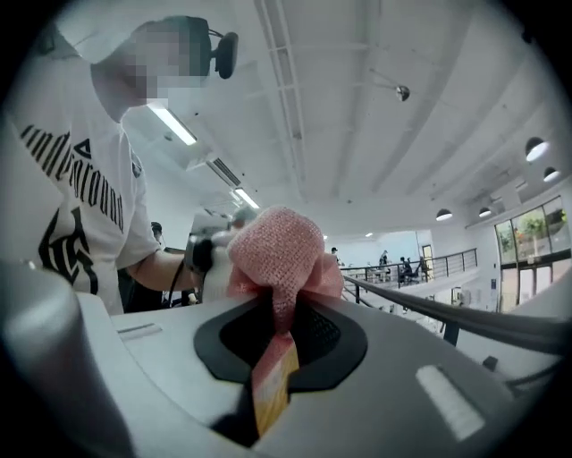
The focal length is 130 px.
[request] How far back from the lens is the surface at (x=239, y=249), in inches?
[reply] Its depth is about 3.9 in.
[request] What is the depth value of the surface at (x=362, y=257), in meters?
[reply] Maybe 4.388 m.
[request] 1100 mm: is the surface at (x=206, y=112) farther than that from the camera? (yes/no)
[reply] Yes
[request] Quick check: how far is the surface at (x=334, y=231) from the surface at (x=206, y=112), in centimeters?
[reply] Estimated: 452.1 cm.
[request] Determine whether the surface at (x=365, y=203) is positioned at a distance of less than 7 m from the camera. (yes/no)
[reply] Yes
